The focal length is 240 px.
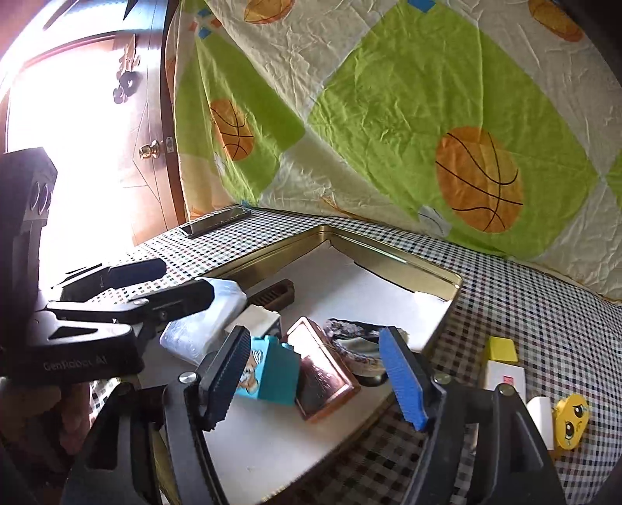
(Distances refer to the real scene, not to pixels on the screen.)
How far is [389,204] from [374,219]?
0.154ft

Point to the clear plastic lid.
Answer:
(202, 326)

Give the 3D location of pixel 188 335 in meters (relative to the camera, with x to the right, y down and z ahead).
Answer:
(-0.099, 0.054, 0.166)

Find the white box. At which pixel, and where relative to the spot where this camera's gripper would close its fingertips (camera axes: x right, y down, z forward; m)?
[505,375], offset (0.150, 0.049, -0.001)

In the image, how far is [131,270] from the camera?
0.481ft

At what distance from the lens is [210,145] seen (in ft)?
1.713

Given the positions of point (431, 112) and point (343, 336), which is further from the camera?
point (431, 112)

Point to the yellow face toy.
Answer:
(569, 422)

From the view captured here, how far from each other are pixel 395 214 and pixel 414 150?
5.00 inches

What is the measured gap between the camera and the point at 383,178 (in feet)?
1.217

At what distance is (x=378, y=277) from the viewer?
0.929 ft

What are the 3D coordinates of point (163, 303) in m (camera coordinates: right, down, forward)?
(-0.075, 0.018, 0.102)

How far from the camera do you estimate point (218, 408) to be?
0.225 ft

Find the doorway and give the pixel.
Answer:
(70, 155)

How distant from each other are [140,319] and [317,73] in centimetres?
43.0

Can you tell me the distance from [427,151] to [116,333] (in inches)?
15.41

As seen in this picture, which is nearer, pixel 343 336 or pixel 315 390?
pixel 315 390

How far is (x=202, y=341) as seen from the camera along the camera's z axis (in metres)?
0.162

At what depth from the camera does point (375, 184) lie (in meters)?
0.389

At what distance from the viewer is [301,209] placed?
1.622 ft

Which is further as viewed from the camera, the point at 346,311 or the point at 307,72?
the point at 307,72
